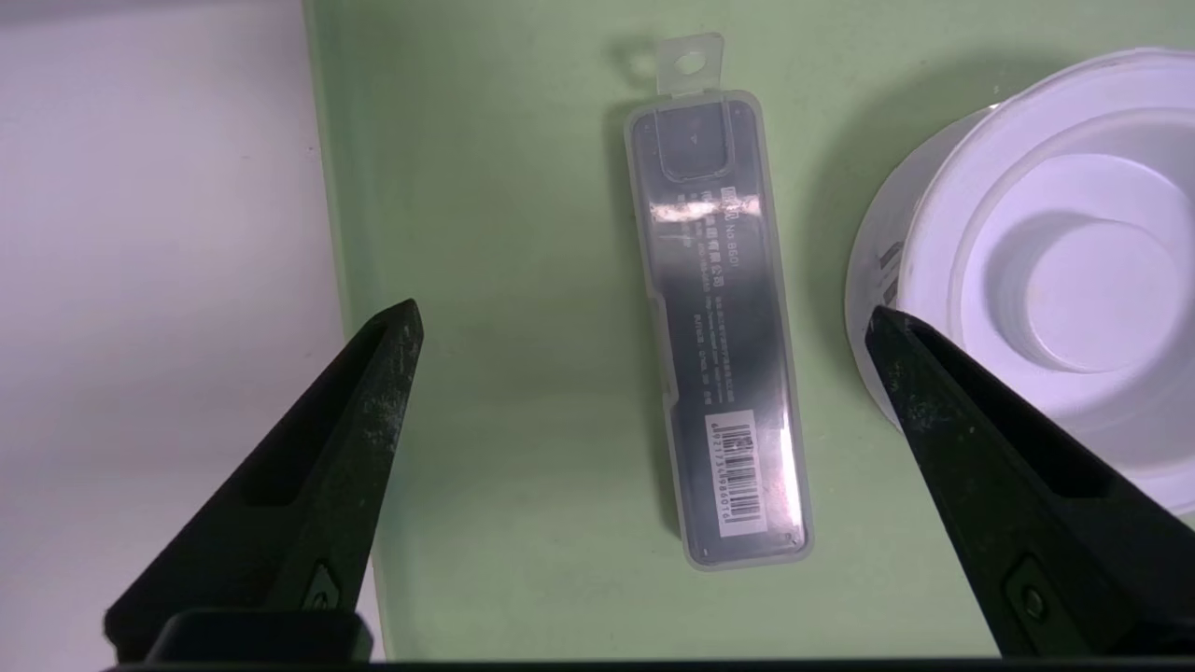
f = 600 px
Input: Any idea how wide the slim translucent grey plastic case is? Roughly is fine. Spell it out.
Output: three centimetres
Input: the depth at the white container? Roughly is fine. Spell it out.
Output: fifteen centimetres
Input: Need the slim translucent grey plastic case's length. Roughly is fine. Spell it out.
Output: fifteen centimetres
Input: I need the actual distance from the slim translucent grey plastic case seen at <695, 133> to the white container seen at <1027, 239>, not the on-screen one. Roughly is fine. Spell it out.
Output: nine centimetres
